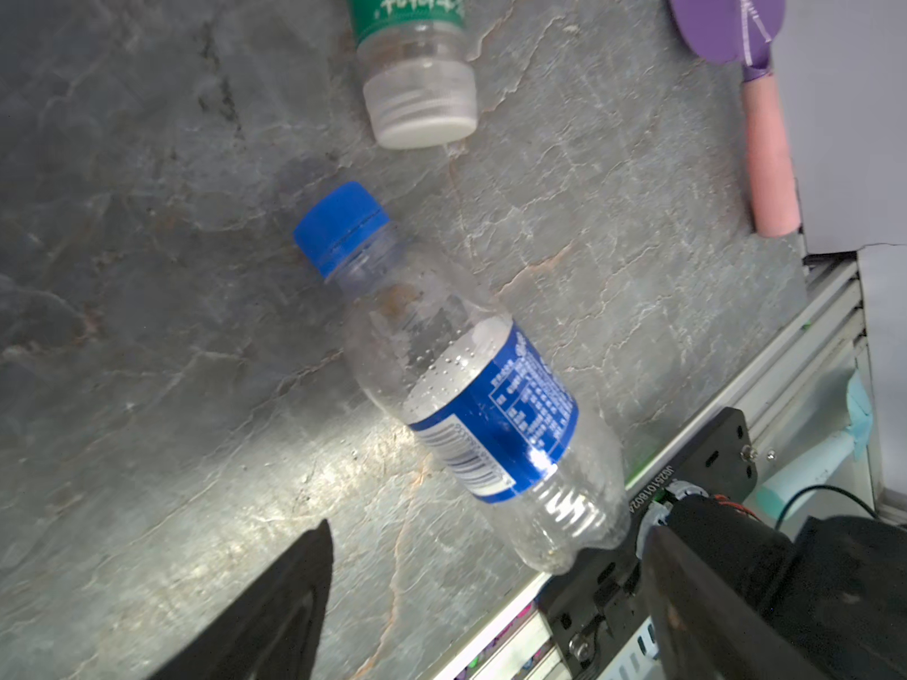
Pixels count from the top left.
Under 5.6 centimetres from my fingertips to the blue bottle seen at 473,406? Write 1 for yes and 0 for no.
1

